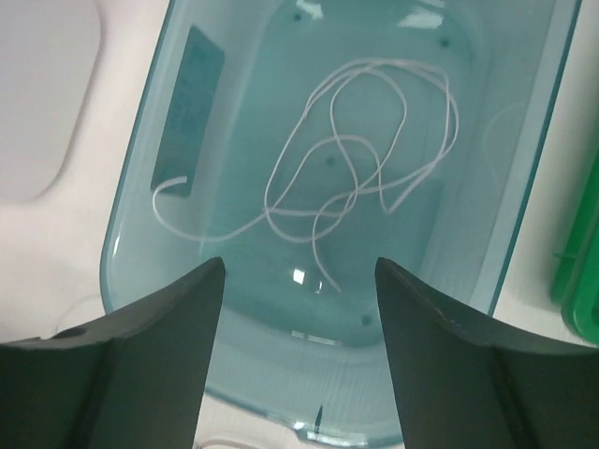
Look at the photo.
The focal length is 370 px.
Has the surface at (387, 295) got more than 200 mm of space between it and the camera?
No
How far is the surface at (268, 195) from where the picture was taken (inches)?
Approximately 12.5 in
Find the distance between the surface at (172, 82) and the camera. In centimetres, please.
Approximately 26.4 cm
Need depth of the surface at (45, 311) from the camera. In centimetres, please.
Approximately 35.2 cm
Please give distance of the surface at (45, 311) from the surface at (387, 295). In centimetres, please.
Approximately 36.2 cm
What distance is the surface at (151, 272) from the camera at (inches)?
Approximately 10.8 in
